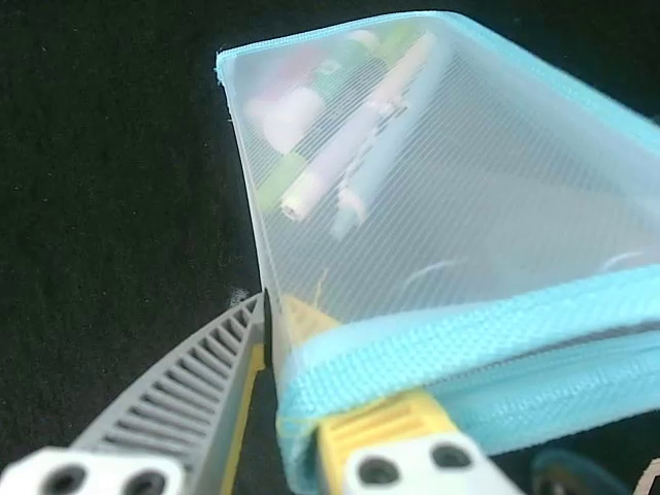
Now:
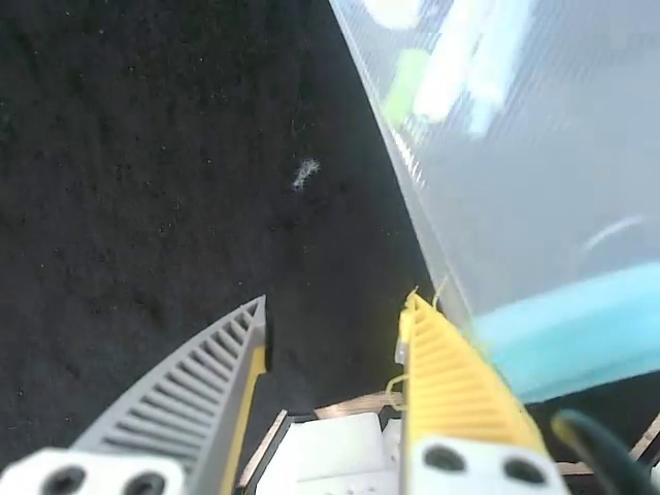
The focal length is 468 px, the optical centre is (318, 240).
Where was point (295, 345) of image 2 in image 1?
[241, 475]
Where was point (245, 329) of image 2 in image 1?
on the gripper
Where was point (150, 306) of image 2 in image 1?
hidden
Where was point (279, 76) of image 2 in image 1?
[204, 219]
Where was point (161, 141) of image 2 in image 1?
[99, 287]
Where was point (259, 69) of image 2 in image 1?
[185, 215]
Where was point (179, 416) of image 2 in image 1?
on the gripper
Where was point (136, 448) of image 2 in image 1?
on the gripper
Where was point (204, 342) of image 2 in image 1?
on the gripper
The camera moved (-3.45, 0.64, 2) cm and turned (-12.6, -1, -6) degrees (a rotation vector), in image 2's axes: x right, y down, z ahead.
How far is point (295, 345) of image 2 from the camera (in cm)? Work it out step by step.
In image 1: (241, 475)
Lens distortion: small
Without the rotation = (241, 475) rotated by (12.6, 1, 6) degrees = (238, 349)
Shift in x = 238 - 295 = -57 px
Pixels from centre = 238 - 318 = -80 px
Depth = (focal length * move right - pixels from centre * move ahead) / shift = (468 * (-3.45) - (-80) * 2) / (-57) = (-1614.6 - (-160)) / (-57) = -1454.6 / (-57) = 25.5 cm
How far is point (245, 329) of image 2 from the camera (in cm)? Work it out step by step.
In image 1: it moves with the camera, so can't triangulate
Depth ~ 12.4 cm
